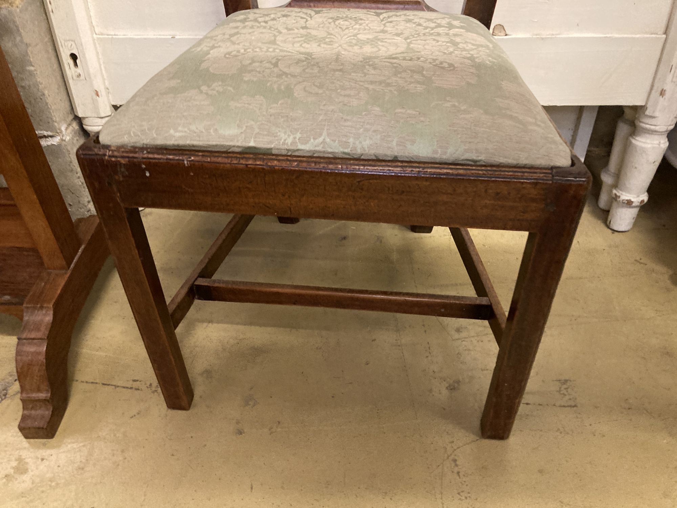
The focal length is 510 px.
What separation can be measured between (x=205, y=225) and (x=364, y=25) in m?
0.74

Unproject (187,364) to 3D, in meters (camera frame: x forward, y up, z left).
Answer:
(1.00, -0.22, 0.30)

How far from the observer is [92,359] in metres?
1.01

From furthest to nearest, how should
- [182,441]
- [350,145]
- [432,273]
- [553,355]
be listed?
[432,273], [553,355], [182,441], [350,145]

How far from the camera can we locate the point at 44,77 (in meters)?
1.09

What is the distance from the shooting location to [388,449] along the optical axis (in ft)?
2.76

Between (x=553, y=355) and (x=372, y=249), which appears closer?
(x=553, y=355)

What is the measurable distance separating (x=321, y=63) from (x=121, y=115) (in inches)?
10.8

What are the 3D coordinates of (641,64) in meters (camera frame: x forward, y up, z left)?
(1.10, 0.41, -0.66)

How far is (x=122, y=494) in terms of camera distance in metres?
0.79

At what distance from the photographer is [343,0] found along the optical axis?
96cm

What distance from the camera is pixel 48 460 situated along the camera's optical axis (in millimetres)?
836

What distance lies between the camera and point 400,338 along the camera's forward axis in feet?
3.44

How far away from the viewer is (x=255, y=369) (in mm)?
987

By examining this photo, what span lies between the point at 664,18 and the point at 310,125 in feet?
3.00

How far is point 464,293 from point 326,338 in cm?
34

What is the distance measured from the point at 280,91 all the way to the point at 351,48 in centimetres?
18

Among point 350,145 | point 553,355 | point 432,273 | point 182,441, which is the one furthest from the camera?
point 432,273

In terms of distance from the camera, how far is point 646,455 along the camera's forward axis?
834mm

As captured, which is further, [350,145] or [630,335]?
[630,335]

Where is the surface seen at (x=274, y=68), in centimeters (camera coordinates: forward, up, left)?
(69, 25, 9)

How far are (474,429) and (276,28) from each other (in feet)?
2.47

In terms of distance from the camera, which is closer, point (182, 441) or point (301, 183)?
point (301, 183)
